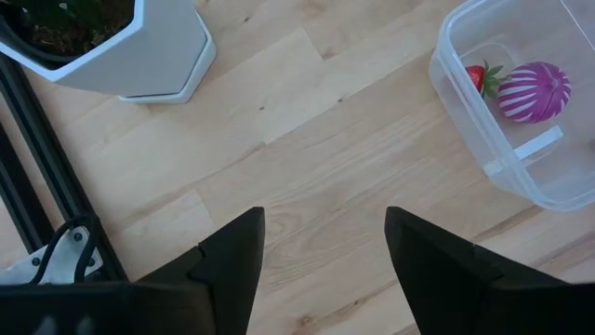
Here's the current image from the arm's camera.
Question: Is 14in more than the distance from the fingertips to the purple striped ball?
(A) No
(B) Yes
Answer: B

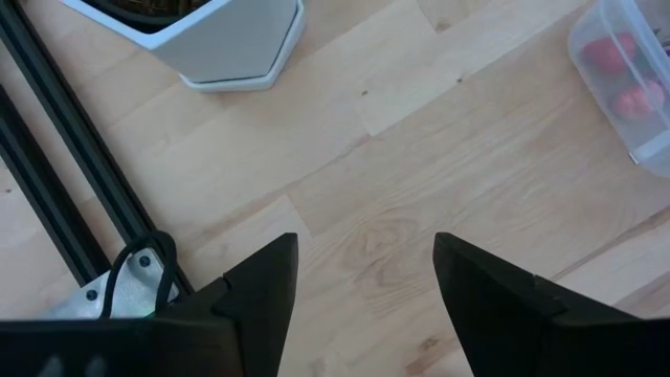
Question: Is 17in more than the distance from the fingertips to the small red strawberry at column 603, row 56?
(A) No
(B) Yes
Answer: B

